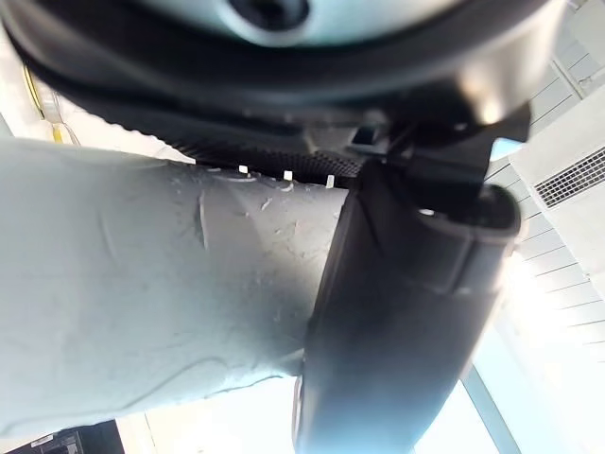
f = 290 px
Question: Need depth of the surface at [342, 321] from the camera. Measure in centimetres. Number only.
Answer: 6.4

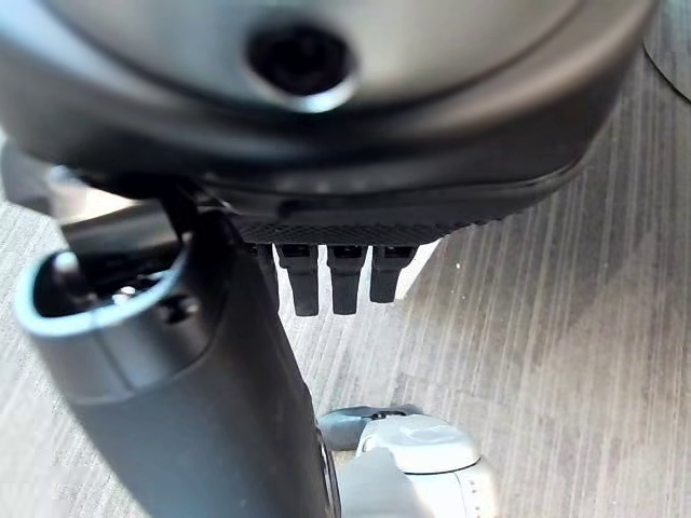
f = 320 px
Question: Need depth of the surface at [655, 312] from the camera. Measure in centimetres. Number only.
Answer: 62.2

